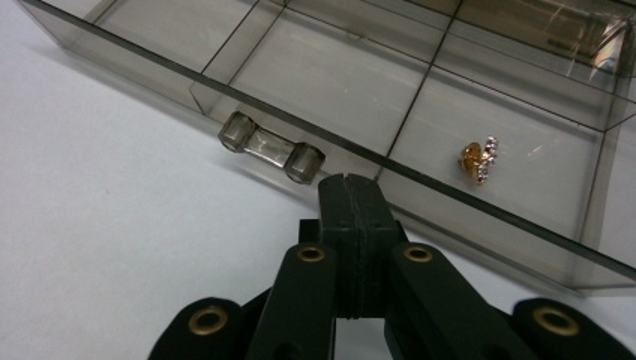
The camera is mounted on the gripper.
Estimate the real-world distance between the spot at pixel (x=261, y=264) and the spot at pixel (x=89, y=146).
That's roughly 3.2 inches.

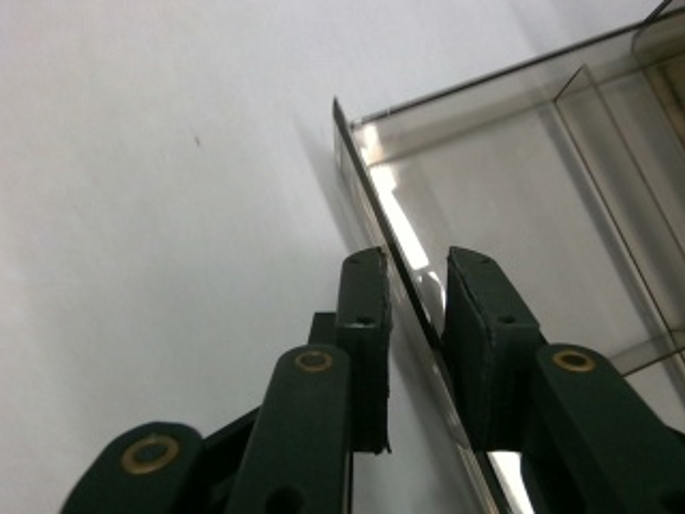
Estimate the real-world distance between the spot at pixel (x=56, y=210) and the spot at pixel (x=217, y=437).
That's roughly 3.5 inches.

